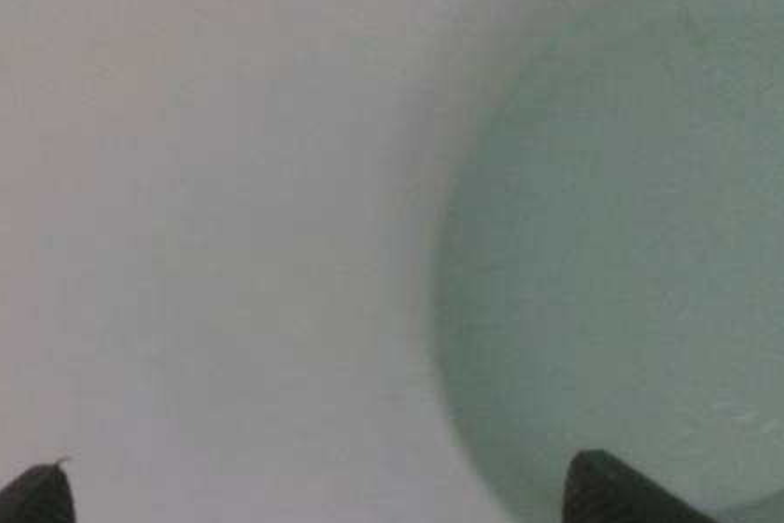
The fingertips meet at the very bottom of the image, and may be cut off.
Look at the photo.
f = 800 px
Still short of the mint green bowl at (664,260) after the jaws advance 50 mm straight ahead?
yes
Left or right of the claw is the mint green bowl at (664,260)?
right
